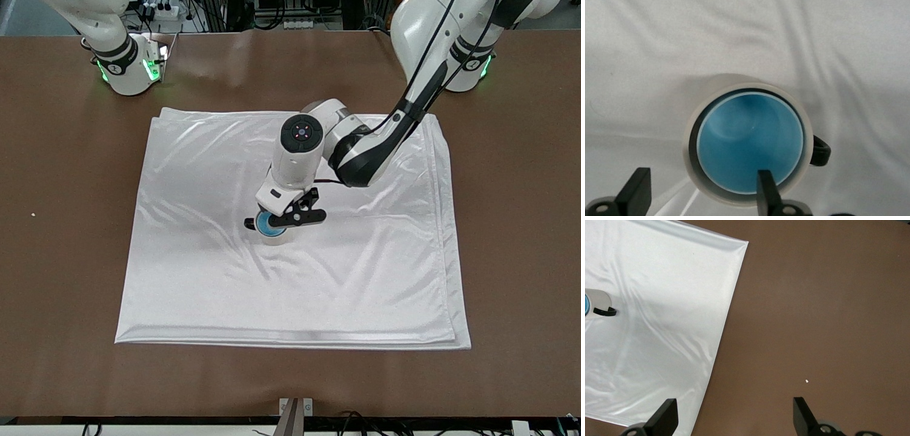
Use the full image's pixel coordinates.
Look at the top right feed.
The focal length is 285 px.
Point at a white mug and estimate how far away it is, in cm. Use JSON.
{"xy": [704, 181], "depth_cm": 19.4}
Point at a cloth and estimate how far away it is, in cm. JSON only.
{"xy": [630, 13], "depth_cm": 25.8}
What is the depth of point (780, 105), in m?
0.234
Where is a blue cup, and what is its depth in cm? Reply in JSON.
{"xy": [753, 138], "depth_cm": 26.2}
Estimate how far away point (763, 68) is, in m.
0.278
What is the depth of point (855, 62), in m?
0.288
